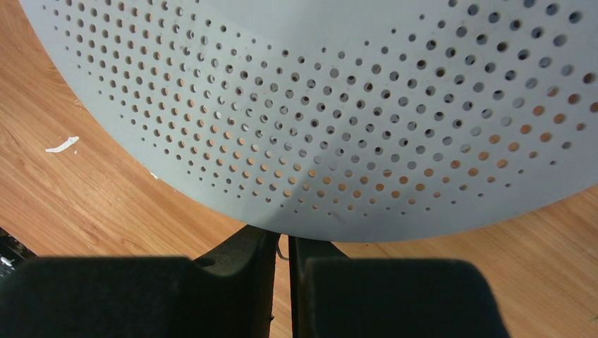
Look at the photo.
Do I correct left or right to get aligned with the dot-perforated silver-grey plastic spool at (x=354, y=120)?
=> right
